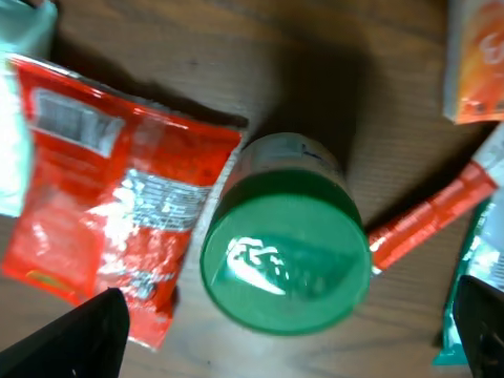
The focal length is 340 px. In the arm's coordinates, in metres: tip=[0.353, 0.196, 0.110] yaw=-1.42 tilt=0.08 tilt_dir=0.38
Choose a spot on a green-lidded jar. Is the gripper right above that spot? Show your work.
Green-lidded jar: pixel (287, 257)
Spot straight below the gripper: (283, 263)
Error right in the image: about 0.001 m
Error up in the image: about 0.002 m
Image right, in the arm's axes = (cos(yaw), sin(yaw)) = (cos(-1.42), sin(-1.42)) = (0.150, -0.989)
Image up, in the arm's axes = (-sin(yaw), cos(yaw)) = (0.989, 0.150)
Move = error right * image right + error up * image up = 0.001 * (0.150, -0.989) + 0.002 * (0.989, 0.150) = (0.002, -0.001) m
New position = tip + move = (0.353, 0.196) + (0.002, -0.001) = (0.355, 0.195) m
Length of the move = sqrt(0.002^2 + (-0.001)^2) = 0.002 m
Lined up (within 0.02 m)? 0.002 < 0.02, so yes
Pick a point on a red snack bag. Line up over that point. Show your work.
Red snack bag: pixel (130, 161)
Spot straight below the gripper: (283, 263)
Error right in the image: about -0.077 m
Error up in the image: about 0.020 m
Image right, in the arm's axes = (cos(yaw), sin(yaw)) = (cos(-1.42), sin(-1.42)) = (0.150, -0.989)
Image up, in the arm's axes = (-sin(yaw), cos(yaw)) = (0.989, 0.150)
Move = error right * image right + error up * image up = -0.077 * (0.150, -0.989) + 0.020 * (0.989, 0.150) = (0.008, 0.079) m
New position = tip + move = (0.353, 0.196) + (0.008, 0.079) = (0.361, 0.275) m
Length of the move = sqrt(0.008^2 + 0.079^2) = 0.079 m
Lined up before the move (within 0.02 m)? 0.079 >= 0.02, so no
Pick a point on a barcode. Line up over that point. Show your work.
Barcode: pixel (69, 120)
Spot straight below the gripper: (283, 263)
Error right in the image: about -0.106 m
Error up in the image: about 0.039 m
Image right, in the arm's axes = (cos(yaw), sin(yaw)) = (cos(-1.42), sin(-1.42)) = (0.150, -0.989)
Image up, in the arm's axes = (-sin(yaw), cos(yaw)) = (0.989, 0.150)
Move = error right * image right + error up * image up = -0.106 * (0.150, -0.989) + 0.039 * (0.989, 0.150) = (0.023, 0.111) m
New position = tip + move = (0.353, 0.196) + (0.023, 0.111) = (0.376, 0.307) m
Length of the move = sqrt(0.023^2 + 0.111^2) = 0.113 m
Lined up before the move (within 0.02 m)? 0.113 >= 0.02, so no
